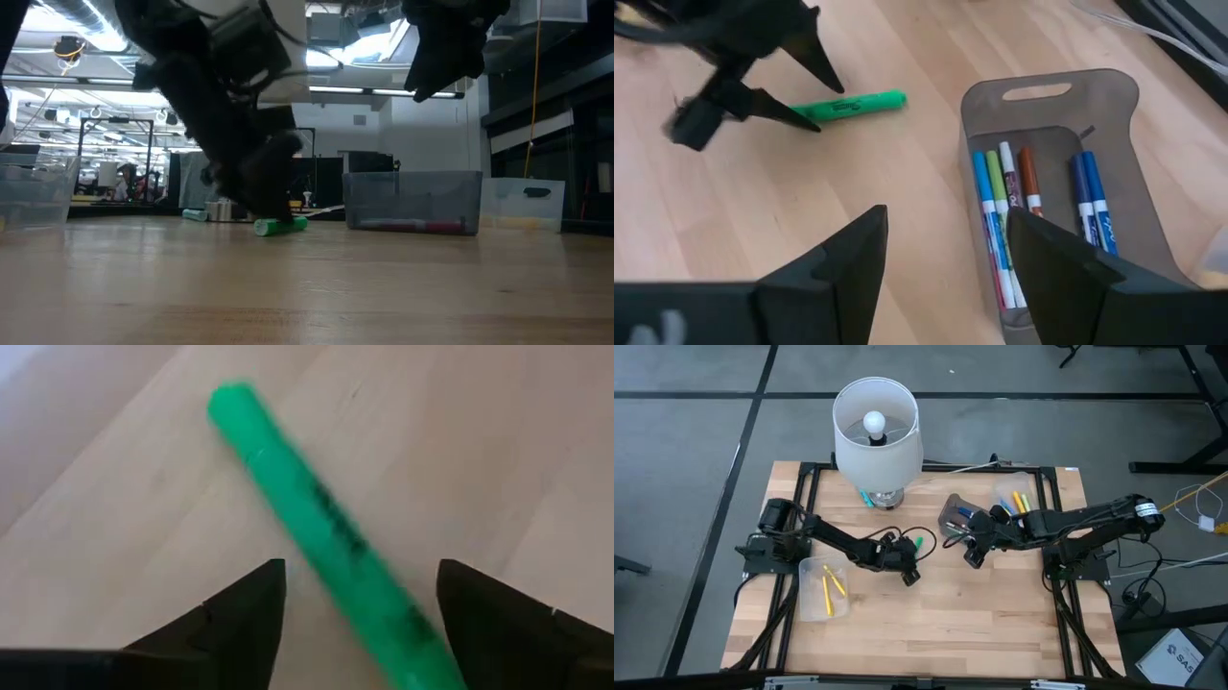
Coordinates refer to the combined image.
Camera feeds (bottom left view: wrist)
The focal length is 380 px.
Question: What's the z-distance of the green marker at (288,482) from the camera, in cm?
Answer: roughly 11.4 cm

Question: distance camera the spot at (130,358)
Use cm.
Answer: roughly 14.2 cm

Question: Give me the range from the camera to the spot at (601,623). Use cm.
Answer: roughly 10.7 cm

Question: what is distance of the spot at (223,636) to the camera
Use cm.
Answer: roughly 6.4 cm

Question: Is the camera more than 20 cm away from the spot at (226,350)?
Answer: no

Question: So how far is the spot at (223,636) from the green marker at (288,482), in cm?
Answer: roughly 5.9 cm

